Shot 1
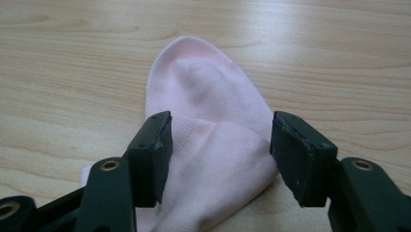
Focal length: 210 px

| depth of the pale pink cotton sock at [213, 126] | 10.6 centimetres. |
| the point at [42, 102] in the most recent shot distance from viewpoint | 13.6 centimetres. |
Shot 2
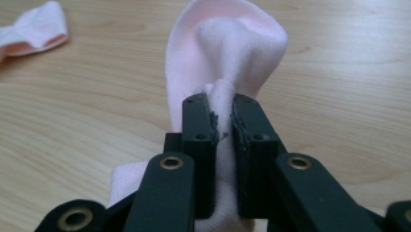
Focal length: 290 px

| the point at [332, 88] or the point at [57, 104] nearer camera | The point at [332, 88]. |
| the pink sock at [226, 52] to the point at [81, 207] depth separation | 6.2 centimetres. |
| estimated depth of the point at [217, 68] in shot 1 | 13.1 centimetres. |
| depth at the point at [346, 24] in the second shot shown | 25.0 centimetres. |
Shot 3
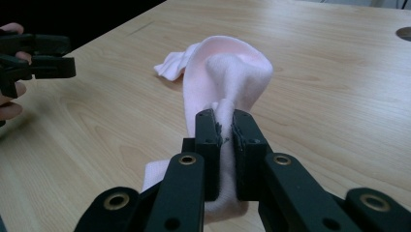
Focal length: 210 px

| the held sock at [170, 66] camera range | 33.2 centimetres. |
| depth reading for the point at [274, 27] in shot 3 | 38.8 centimetres. |
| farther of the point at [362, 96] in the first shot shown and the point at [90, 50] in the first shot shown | The point at [90, 50] in the first shot shown. |
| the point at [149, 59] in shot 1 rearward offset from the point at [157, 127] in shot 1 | 6.9 centimetres. |
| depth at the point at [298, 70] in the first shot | 14.2 centimetres. |
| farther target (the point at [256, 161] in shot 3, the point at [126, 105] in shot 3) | The point at [126, 105] in shot 3. |
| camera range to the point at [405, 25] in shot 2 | 23.8 centimetres. |
